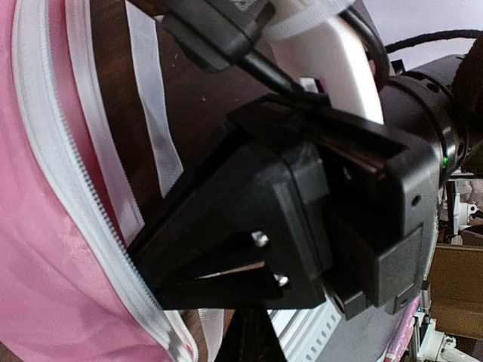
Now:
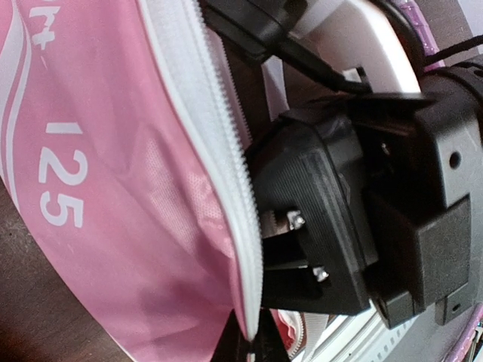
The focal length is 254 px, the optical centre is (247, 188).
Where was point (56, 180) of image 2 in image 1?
out of view
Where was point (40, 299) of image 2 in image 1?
out of view
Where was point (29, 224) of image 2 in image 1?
out of view
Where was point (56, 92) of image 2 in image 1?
out of view
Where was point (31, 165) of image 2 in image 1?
out of view
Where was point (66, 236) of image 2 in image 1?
out of view
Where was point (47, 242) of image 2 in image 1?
out of view
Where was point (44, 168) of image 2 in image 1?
out of view
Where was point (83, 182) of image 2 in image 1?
out of view
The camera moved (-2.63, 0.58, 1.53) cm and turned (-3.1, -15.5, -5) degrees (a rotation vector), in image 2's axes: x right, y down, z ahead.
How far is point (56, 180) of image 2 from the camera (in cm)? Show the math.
In image 1: out of view, so can't triangulate
Depth ≈ 9.6 cm
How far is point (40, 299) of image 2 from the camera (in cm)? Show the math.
In image 1: out of view, so can't triangulate
Depth ≈ 9.4 cm
